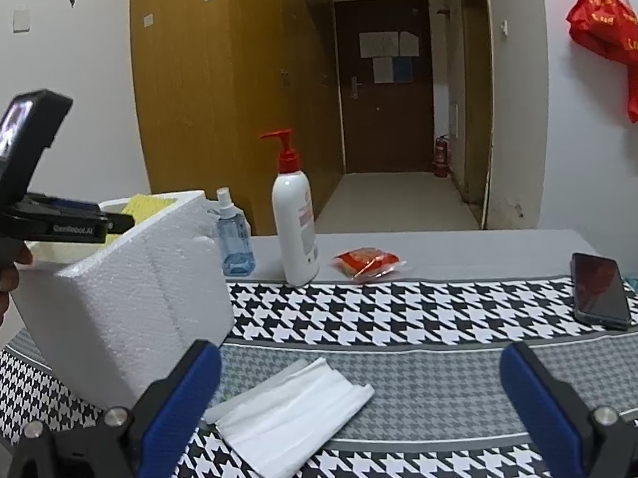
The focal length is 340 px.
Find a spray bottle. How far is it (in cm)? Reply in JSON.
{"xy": [236, 240], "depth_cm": 47.3}
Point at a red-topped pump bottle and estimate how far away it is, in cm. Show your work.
Position in the image: (294, 228)
Endpoints: (281, 129), (304, 284)
Apparent span = sqrt((304 - 281)^2 + (284 - 129)^2) = 157 px
Physical span ≈ 19.9 cm
Depth = focal length * physical span / apparent span = 340 * 19.9 / 157 = 43.1 cm
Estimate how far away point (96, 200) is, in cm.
116.3
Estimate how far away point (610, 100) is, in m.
1.018
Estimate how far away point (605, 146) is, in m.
1.104
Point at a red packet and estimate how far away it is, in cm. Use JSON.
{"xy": [368, 262], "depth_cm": 45.0}
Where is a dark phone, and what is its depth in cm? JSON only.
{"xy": [600, 288], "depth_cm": 35.9}
